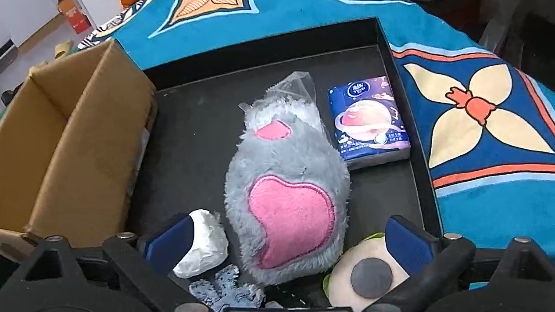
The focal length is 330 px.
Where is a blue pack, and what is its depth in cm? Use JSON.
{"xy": [370, 133], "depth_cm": 23.0}
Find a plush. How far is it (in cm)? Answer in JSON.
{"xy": [288, 182], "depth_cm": 16.0}
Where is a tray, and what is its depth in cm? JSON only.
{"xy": [197, 129], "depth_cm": 30.6}
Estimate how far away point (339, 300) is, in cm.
16.8
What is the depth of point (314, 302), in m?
0.186
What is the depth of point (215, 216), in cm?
24.4
